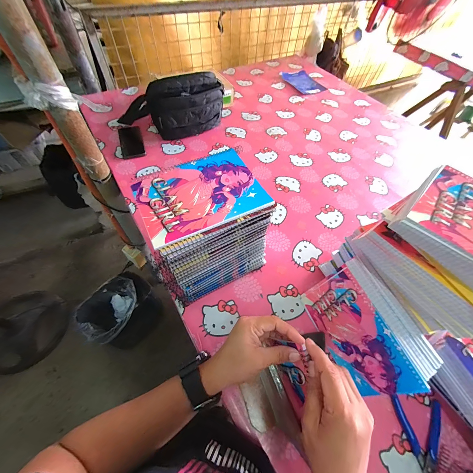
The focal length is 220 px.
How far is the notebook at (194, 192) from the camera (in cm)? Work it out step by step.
Edge pixels: (142, 217), (252, 175)
True span ≈ 19.6 cm
Apparent span = √((252 − 142)² + (217 − 175)²) = 118 px
Distance = focal length × true span ÷ apparent span = 220 × 19.6 ÷ 118 = 36.5 cm
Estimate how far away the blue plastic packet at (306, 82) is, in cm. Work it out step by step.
Edge pixels: (280, 74), (326, 89)
True span ≈ 25.1 cm
Apparent span = √((326 − 280)² + (89 − 74)²) = 48 px
Distance = focal length × true span ÷ apparent span = 220 × 25.1 ÷ 48 = 115.0 cm
